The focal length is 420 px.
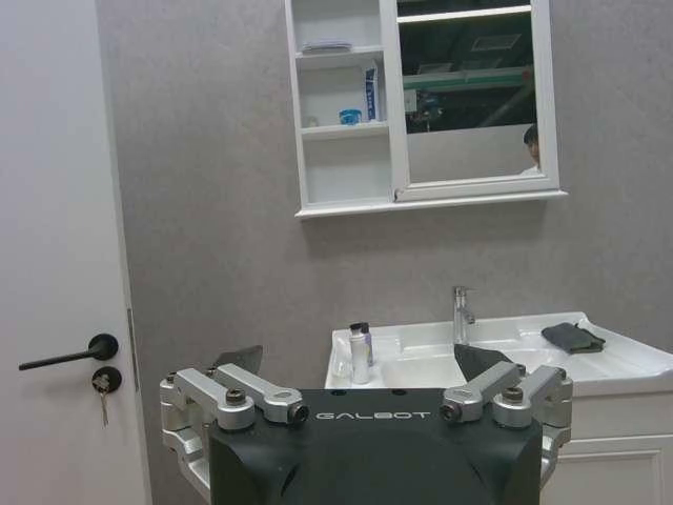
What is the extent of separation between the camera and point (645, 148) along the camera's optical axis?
673mm

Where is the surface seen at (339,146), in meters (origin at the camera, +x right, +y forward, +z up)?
(0.004, 0.699, 0.184)

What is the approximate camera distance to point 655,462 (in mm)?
566

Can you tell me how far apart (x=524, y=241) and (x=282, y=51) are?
1.684 ft

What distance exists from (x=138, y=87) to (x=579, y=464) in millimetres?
895

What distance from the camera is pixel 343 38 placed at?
0.684 m

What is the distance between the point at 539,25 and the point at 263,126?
0.471 meters

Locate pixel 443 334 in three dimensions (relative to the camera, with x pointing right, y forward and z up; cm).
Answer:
(17.8, 69.7, -13.0)

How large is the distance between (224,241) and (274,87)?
0.270m

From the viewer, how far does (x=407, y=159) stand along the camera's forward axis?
0.685m

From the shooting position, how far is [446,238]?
703 mm

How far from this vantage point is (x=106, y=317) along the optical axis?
23.04 inches

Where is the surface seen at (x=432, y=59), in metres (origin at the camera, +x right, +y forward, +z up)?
(0.158, 0.684, 0.324)

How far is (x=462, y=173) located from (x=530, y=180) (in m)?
0.107

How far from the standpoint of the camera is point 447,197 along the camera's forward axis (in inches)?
26.68

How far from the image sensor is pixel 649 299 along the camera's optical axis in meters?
0.689

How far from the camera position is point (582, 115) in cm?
68.0

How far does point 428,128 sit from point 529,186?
0.615 ft
